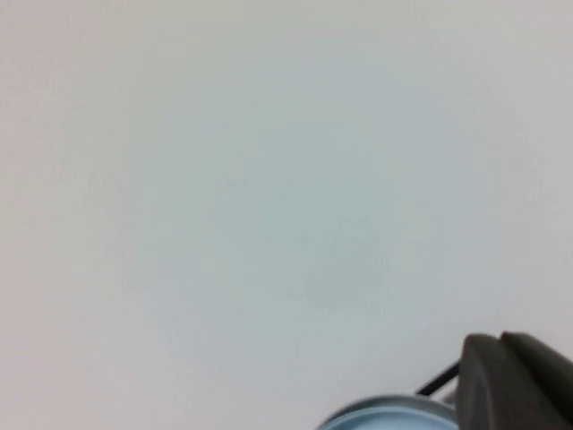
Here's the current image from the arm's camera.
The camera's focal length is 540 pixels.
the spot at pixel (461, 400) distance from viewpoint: 4.6 inches
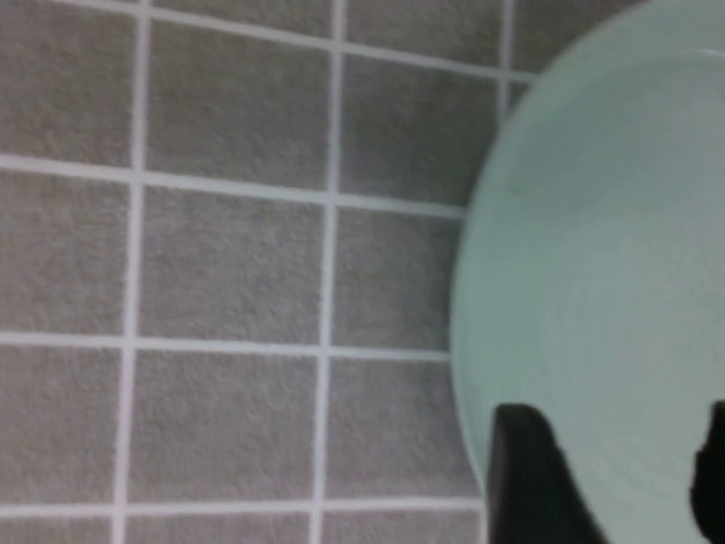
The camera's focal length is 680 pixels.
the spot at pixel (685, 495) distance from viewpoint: 9.1 inches
